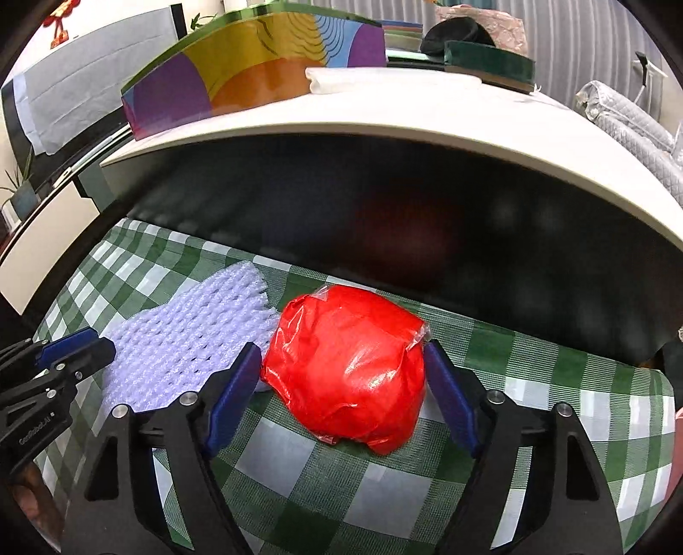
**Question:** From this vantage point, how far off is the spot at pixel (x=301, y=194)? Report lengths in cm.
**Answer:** The camera is 12.4 centimeters from the spot at pixel (x=301, y=194).

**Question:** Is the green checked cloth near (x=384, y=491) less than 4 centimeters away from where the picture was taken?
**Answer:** No.

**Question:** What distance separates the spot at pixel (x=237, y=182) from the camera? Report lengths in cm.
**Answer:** Looks like 13.6 centimeters.

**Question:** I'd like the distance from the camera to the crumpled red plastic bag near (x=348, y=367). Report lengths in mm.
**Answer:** It's about 99 millimeters away.

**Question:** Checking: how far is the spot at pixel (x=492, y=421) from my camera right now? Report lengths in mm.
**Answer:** Close to 63 millimeters.

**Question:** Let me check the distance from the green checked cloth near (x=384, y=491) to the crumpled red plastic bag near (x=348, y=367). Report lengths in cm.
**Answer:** About 6.3 centimeters apart.

